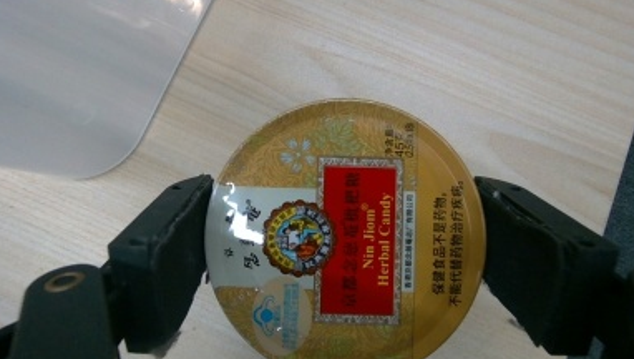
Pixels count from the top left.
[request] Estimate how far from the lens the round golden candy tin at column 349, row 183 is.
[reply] around 77 mm
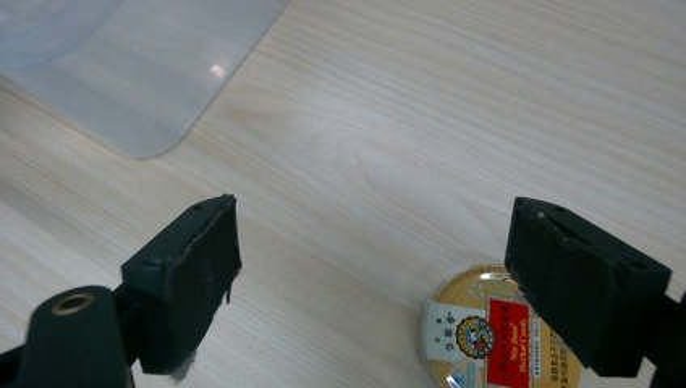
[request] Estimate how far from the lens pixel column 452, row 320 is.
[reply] around 163 mm
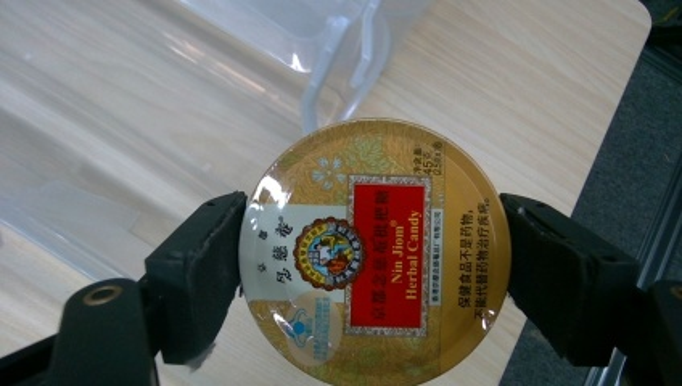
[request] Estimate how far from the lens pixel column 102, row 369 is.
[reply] around 46 mm
